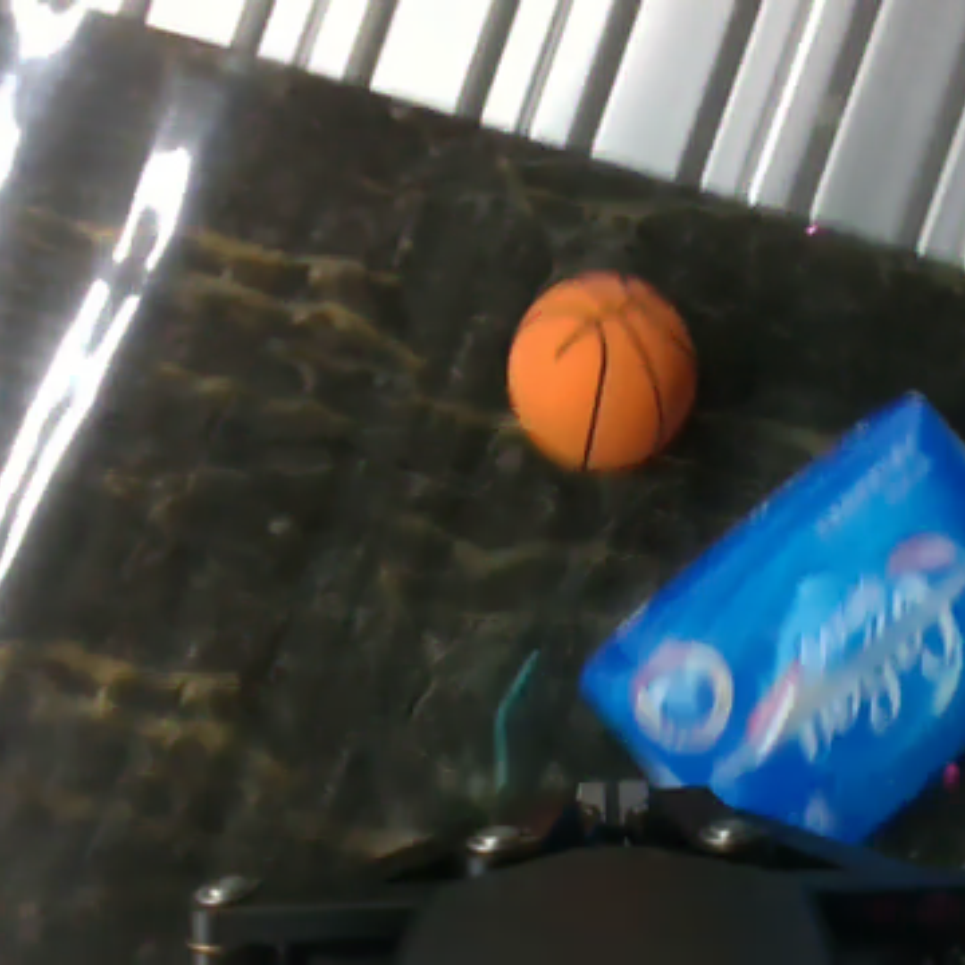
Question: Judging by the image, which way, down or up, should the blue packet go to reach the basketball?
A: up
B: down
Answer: A

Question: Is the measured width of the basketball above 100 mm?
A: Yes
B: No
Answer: B

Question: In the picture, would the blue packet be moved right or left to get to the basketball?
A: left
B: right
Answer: A

